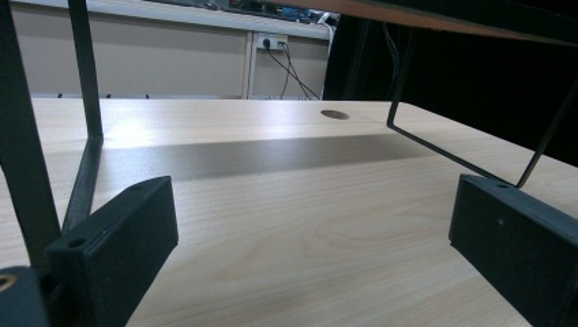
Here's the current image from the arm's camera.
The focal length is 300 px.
1. does the point at column 273, row 275 sit further than 20 inches away from the lens
no
2. Camera-to-point at column 142, row 76 range, in inches?
50.2
3. Camera distance of the point at column 266, row 153, in inches?
14.7
4. Am I right that the point at column 196, row 64 is closer to the camera than the point at column 435, row 226, or not?
no
5. At what distance from the camera does the point at column 142, row 94 appear, in inches?
51.5
6. depth from camera for the point at column 401, row 277
(in inches)
8.3
7. If you stretched a string from the point at column 196, row 64 straight to the point at column 266, row 153, how long would it be, in inches?
45.1
